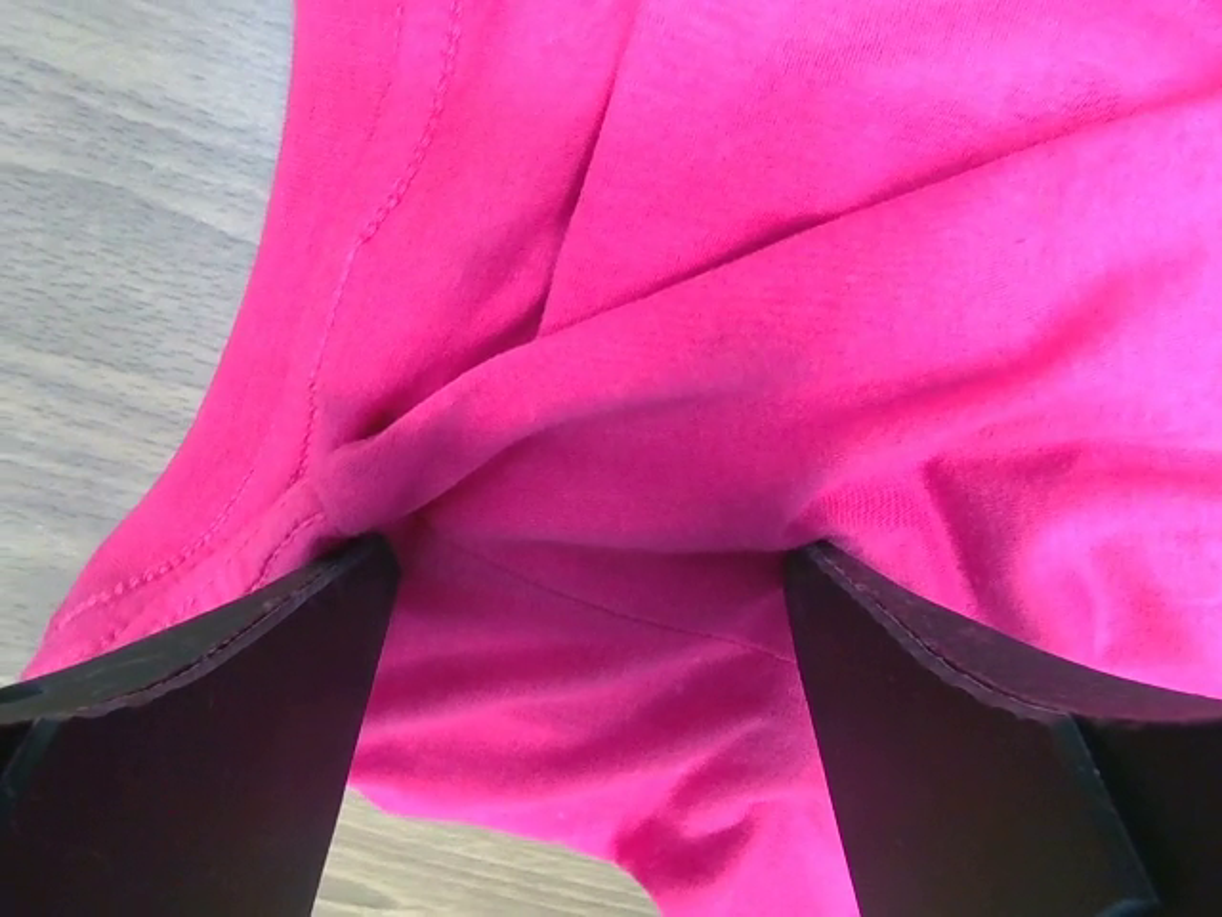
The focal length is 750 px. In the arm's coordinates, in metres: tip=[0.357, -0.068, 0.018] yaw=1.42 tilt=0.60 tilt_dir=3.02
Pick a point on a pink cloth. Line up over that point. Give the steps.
Pink cloth: at (642, 297)
Where the gripper would land: (587, 550)
Offset right in the image ≈ 0.011 m
Offset up in the image ≈ 0.049 m
Image right, in the arm's axes = (cos(yaw), sin(yaw)) = (cos(1.42), sin(1.42)) = (0.150, 0.989)
Image up, in the arm's axes = (-sin(yaw), cos(yaw)) = (-0.989, 0.150)
Move = offset right × image right + offset up × image up = 0.011 × (0.150, 0.989) + 0.049 × (-0.989, 0.150) = (-0.047, 0.018) m
Target = tip + move = (0.357, -0.068) + (-0.047, 0.018) = (0.310, -0.050) m
Distance to move = √((-0.047)² + 0.018²) = 0.050 m
Lined up before moving (within 0.02 m)? 0.050 ≥ 0.02, so no
